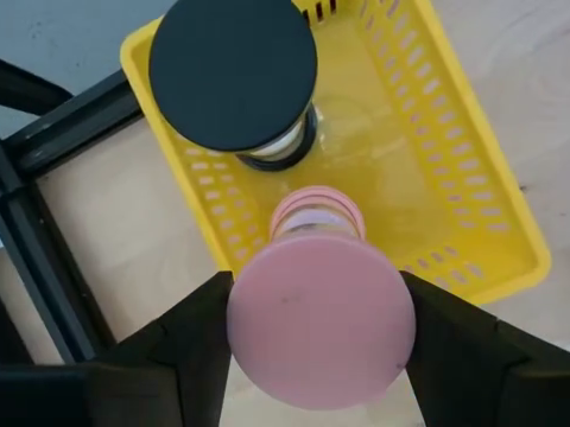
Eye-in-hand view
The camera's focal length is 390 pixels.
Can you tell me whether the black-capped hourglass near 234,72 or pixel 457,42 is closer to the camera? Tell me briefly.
the black-capped hourglass near 234,72
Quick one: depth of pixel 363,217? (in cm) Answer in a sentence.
It's 19.6 centimeters away.
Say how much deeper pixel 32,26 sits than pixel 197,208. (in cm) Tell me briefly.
96.4 centimeters more distance.
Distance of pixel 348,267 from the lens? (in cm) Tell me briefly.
Roughly 8.3 centimeters.
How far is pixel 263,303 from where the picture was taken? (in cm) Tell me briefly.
Maybe 8.5 centimeters.
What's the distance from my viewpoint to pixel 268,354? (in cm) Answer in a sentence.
The depth is 8.6 centimeters.
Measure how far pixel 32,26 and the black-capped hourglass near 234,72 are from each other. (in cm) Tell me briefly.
Approximately 135.3 centimeters.
